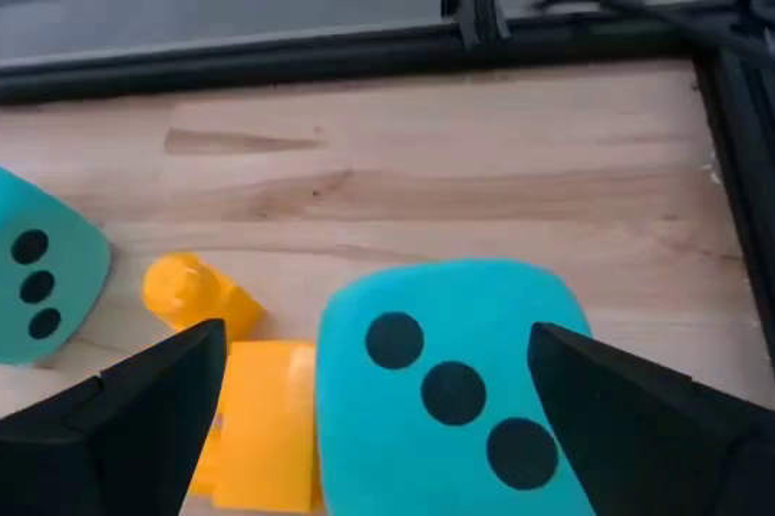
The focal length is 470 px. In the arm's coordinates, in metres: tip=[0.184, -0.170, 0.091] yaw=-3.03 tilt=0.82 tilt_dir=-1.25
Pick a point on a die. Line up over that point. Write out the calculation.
Die: at (452, 387)
Spot straight below the gripper: (392, 362)
Gap right in the picture ≈ 0.015 m
Gap up in the picture ≈ -0.008 m
Picture right, in the arm's axes = (cos(yaw), sin(yaw)) = (cos(-3.03), sin(-3.03)) = (-0.994, -0.111)
Picture up, in the arm's axes = (-sin(yaw), cos(yaw)) = (0.111, -0.994)
Move = gap right × picture right + gap up × picture up = 0.015 × (-0.994, -0.111) + (-0.008) × (0.111, -0.994) = (-0.016, 0.006) m
New position = tip + move = (0.184, -0.170) + (-0.016, 0.006) = (0.168, -0.164) m
Length of the move = √((-0.016)² + 0.006²) = 0.017 m
Lined up already (within 0.02 m)? 0.017 < 0.02, so yes
